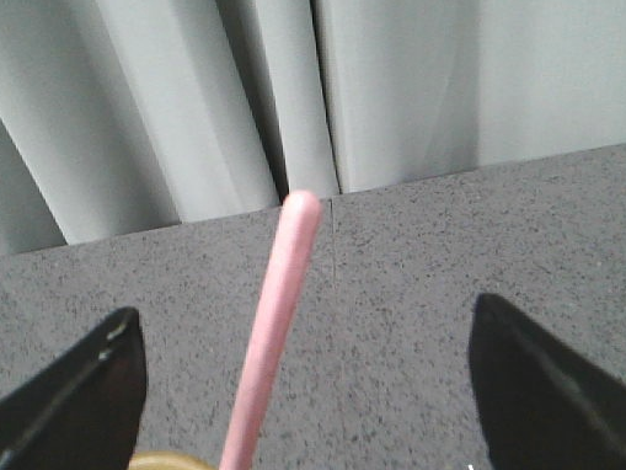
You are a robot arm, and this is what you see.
In the wrist camera image, pointing straight at the pale pink chopstick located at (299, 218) requires the gripper to move up.
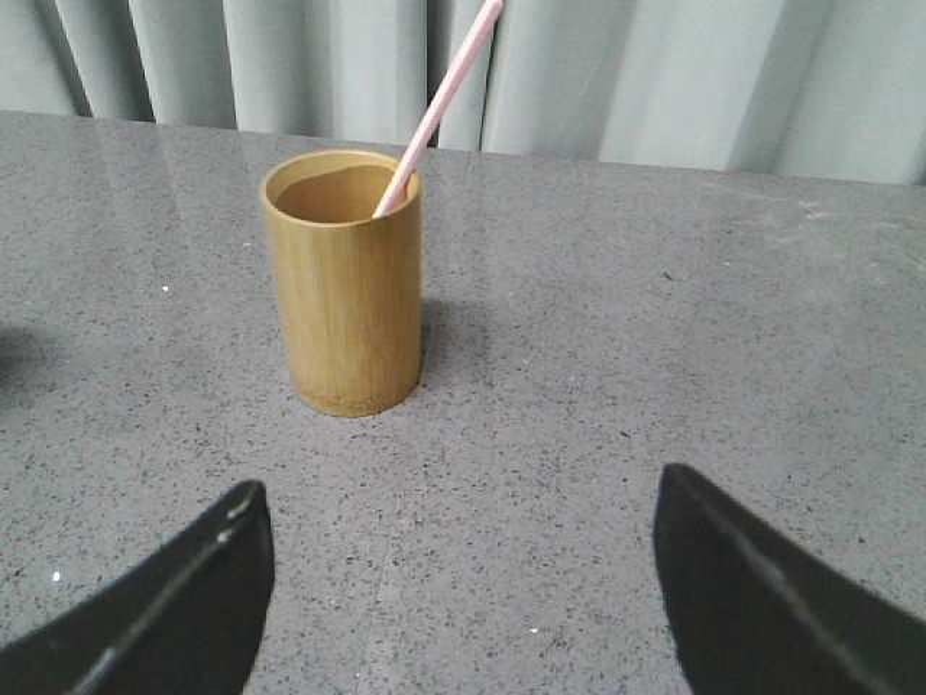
In the wrist camera image, pointing straight at the pale pink chopstick requires the gripper to move up.
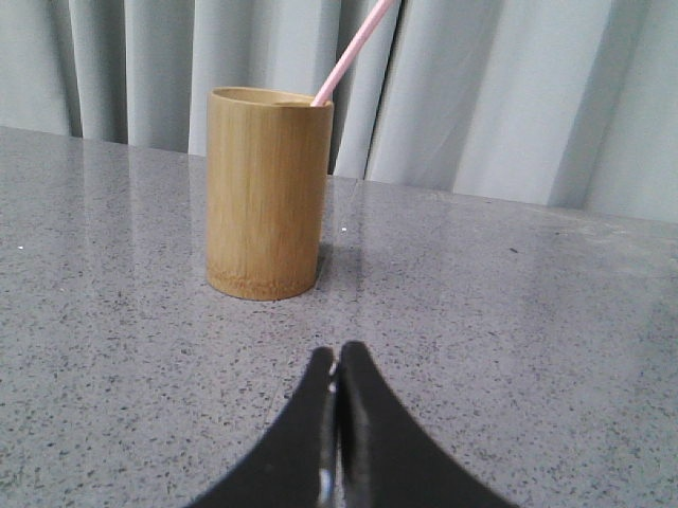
In the wrist camera image, pointing straight at the pale pink chopstick requires the gripper to move up.
